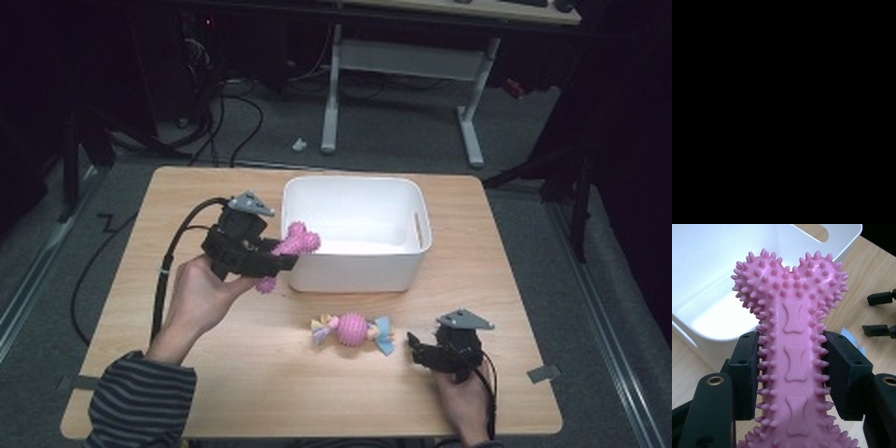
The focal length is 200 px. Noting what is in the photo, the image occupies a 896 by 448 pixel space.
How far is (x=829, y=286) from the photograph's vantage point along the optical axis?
0.093m

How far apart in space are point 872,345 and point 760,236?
11.10 inches

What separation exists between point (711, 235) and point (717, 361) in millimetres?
200

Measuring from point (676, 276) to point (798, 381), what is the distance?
28.7 centimetres

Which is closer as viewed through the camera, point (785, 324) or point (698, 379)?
point (785, 324)

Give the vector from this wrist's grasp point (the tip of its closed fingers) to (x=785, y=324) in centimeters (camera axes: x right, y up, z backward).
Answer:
(-0.2, 1.2, 3.1)

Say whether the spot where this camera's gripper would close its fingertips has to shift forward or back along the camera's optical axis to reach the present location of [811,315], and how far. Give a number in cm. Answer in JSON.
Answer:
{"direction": "back", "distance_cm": 2.6}

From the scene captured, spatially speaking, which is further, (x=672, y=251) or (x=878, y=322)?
(x=878, y=322)

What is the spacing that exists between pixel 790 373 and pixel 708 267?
313 millimetres

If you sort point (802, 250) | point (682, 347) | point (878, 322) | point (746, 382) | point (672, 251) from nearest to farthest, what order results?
point (746, 382)
point (672, 251)
point (682, 347)
point (802, 250)
point (878, 322)

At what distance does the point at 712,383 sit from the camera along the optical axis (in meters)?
0.067

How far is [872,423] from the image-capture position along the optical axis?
0.070 metres

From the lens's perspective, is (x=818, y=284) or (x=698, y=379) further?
(x=698, y=379)

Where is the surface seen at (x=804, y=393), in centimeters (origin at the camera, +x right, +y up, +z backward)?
(0.7, -2.1, -7.3)

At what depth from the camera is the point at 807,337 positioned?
0.083m

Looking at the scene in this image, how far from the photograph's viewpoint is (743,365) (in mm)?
72

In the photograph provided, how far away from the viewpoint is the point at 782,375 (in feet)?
0.249

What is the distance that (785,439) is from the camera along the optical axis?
0.218 feet

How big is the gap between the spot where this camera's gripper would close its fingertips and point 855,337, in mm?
278

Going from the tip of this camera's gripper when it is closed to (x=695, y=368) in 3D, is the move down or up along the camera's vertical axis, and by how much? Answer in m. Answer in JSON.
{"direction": "down", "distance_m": 0.041}

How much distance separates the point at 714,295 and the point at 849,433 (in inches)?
11.94

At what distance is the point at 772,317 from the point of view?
0.084 meters

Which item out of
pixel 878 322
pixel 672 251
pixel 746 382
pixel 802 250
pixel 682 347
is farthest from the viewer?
pixel 878 322

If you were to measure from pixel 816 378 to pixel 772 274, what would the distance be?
48 mm

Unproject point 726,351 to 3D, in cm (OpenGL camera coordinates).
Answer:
(-5.2, -1.4, -18.0)

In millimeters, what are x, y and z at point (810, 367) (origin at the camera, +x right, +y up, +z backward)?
(10, -12, -79)

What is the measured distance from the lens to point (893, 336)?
12.72 inches
